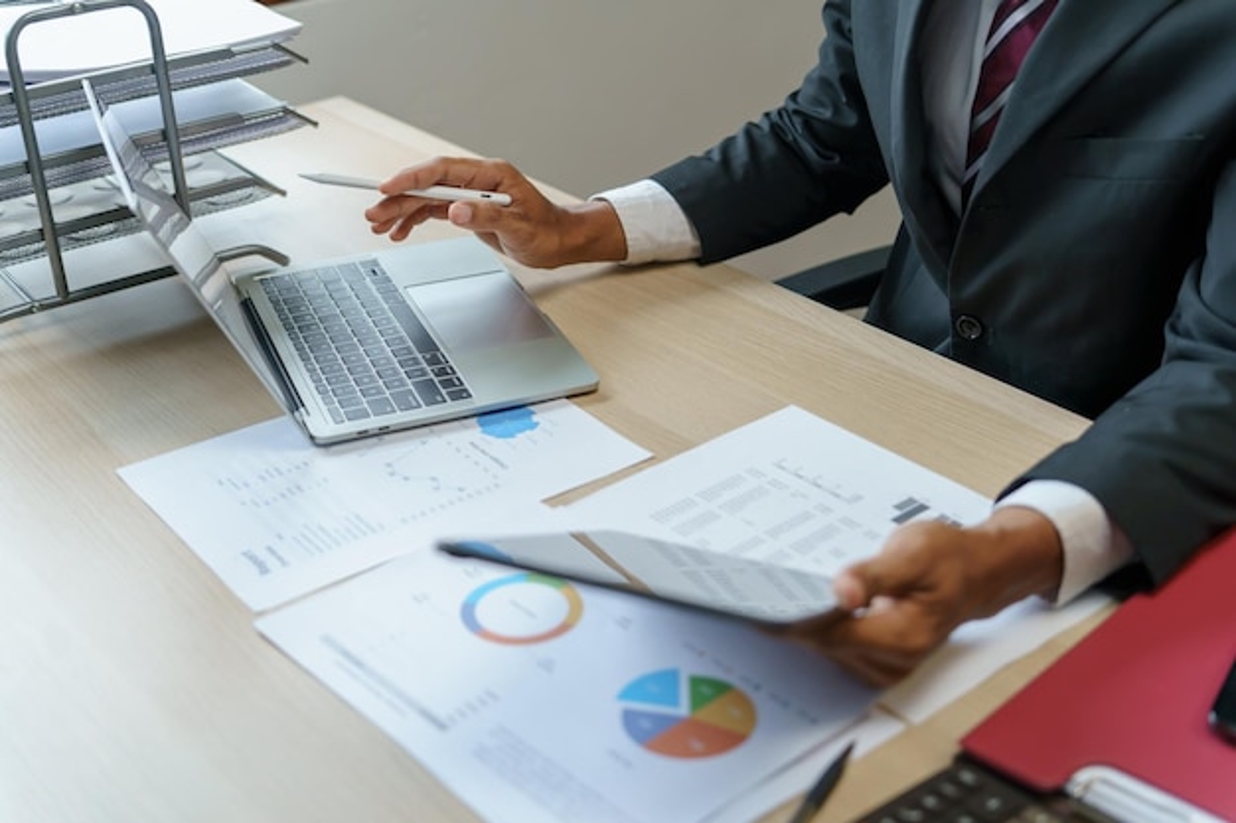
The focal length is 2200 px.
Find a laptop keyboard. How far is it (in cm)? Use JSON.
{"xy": [362, 342], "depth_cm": 152.8}
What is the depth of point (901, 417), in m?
1.460
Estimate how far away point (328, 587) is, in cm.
129.1
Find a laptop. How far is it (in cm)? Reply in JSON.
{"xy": [364, 320], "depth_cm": 155.9}
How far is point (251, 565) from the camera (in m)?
1.310
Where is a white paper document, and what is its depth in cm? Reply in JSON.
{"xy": [824, 529], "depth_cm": 133.3}
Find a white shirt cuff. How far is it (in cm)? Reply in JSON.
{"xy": [1075, 533], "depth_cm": 127.3}
